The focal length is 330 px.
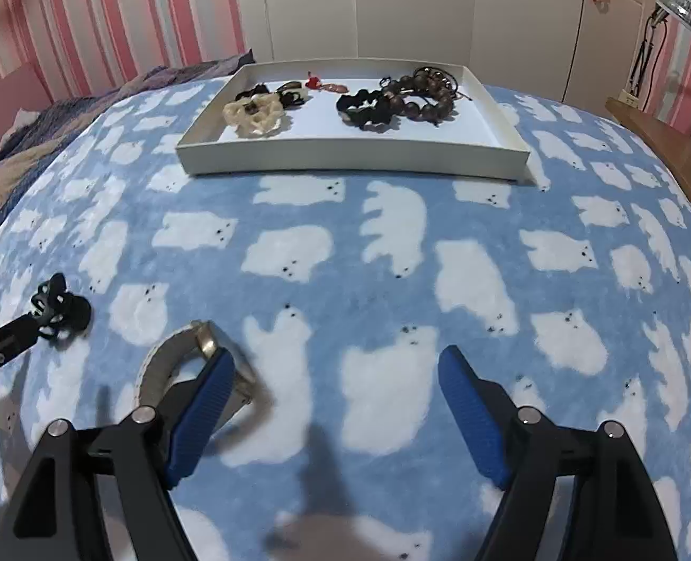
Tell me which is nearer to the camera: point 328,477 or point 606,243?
point 328,477

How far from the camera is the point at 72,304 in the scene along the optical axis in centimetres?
18.0

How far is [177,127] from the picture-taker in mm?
347

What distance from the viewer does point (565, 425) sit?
0.485 feet

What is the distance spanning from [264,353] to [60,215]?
0.314 m

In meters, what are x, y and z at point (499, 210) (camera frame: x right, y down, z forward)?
(0.131, -0.058, 0.250)

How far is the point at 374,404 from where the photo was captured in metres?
0.165

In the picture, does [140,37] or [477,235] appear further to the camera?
[140,37]

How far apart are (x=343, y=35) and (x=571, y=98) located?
90.4cm

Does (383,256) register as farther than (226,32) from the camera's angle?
No

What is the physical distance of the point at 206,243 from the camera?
0.234 metres

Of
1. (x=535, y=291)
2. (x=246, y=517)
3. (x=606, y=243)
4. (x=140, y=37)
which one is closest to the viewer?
(x=246, y=517)

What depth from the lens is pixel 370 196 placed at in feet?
0.854

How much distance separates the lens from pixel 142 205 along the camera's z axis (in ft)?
0.863

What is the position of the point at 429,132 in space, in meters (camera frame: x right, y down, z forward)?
(0.092, -0.159, 0.318)

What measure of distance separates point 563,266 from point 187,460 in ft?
0.863

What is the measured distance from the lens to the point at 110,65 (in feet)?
4.648

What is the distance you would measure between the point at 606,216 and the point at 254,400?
346 mm

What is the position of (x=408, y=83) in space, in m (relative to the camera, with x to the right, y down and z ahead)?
(0.084, -0.253, 0.361)

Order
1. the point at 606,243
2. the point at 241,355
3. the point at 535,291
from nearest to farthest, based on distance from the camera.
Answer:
the point at 241,355, the point at 535,291, the point at 606,243

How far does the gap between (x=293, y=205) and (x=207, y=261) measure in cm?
8.2

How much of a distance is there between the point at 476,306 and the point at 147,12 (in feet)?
7.384

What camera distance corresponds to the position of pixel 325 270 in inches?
8.54
